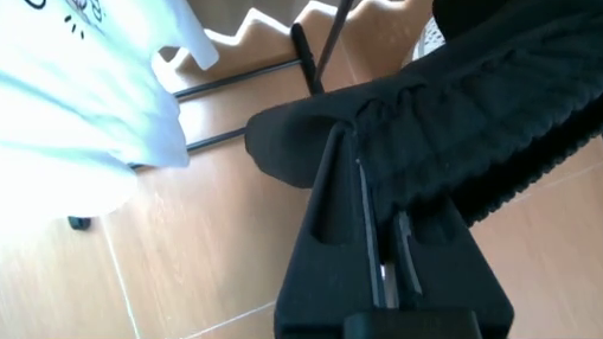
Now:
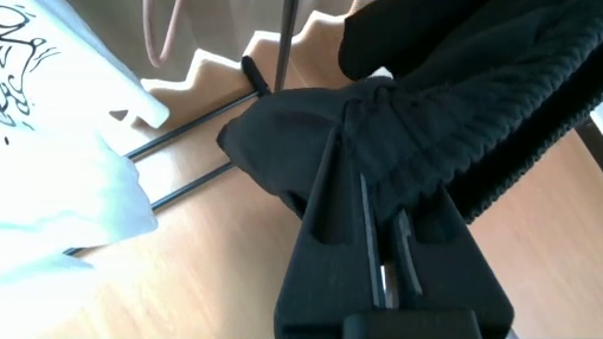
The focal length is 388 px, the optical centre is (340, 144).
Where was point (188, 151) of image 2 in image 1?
[225, 104]
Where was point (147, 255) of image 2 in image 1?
[169, 195]
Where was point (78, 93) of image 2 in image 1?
[143, 16]
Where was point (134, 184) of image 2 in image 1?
[175, 119]
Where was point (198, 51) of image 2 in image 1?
[252, 10]
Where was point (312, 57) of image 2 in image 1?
[360, 37]
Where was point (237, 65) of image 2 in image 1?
[287, 31]
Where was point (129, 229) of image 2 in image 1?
[165, 156]
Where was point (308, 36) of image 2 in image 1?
[361, 15]
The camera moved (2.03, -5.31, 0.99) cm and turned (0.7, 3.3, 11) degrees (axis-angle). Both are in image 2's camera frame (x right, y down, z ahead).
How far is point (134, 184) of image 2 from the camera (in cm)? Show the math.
Same point in image 1: (175, 119)
Lens distortion: small
Corrected for the turn = (175, 119) rotated by (-0.7, -3.3, -11) degrees = (147, 158)
Shift in y = 158 − 184 = -26 px
Pixels from centre = 158 − 144 = 14 px
Depth = (focal length × move down − pixels from centre × move ahead) / shift = (388 × (-5.31) − 14 × 0.99) / (-26) = (-2060.28 − 13.86) / (-26) = -2074.14 / (-26) = 79.8 cm
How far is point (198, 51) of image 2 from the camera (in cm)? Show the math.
Same point in image 1: (252, 10)
Lens distortion: small
Corrected for the turn = (252, 10) rotated by (-0.7, -3.3, -11) degrees = (205, 35)
Shift in y = 35 − 51 = -16 px
Pixels from centre = 35 − 144 = -109 px
Depth = (focal length × move down − pixels from centre × move ahead) / shift = (388 × (-5.31) − (-109) × 0.99) / (-16) = (-2060.28 − (-107.91)) / (-16) = -1952.37 / (-16) = 122.0 cm
